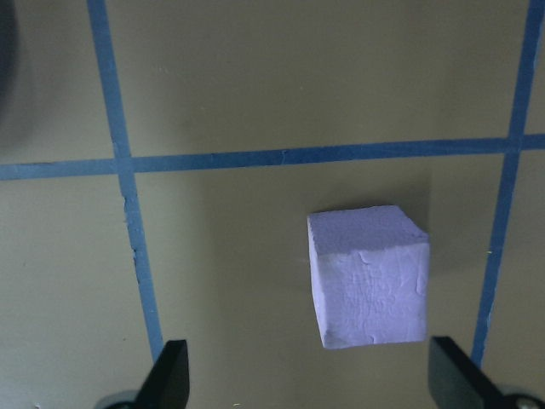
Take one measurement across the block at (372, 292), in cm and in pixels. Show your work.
Physical span ~ 8.0 cm
Endpoints: (365, 208), (377, 344)
Span in the image = sqrt((377 - 365)**2 + (344 - 208)**2) = 137 px
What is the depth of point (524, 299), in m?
0.280
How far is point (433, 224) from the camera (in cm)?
25.8
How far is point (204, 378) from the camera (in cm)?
30.0
